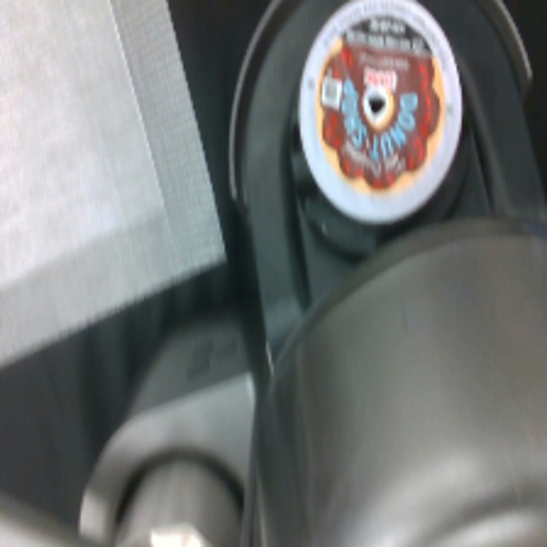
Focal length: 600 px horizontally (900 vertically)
Estimate the true distance between pixel (228, 35) and pixel (470, 455). Use a full sentence.
Answer:
The real-world distance between pixel (228, 35) and pixel (470, 455) is approximately 38.2 cm.
So how far away from us is pixel (220, 89) in this picture? Use a full sentence.
Answer:
Pixel (220, 89) is at a depth of 47.2 cm.
In this picture, how far from the camera is pixel (306, 62)? Use a full sentence.
Answer:
Looking through the camera, pixel (306, 62) is about 21.1 cm away.
How far is pixel (220, 89) to pixel (177, 514)? Use a full sentence.
Answer:
Pixel (220, 89) and pixel (177, 514) are 22.7 cm apart.
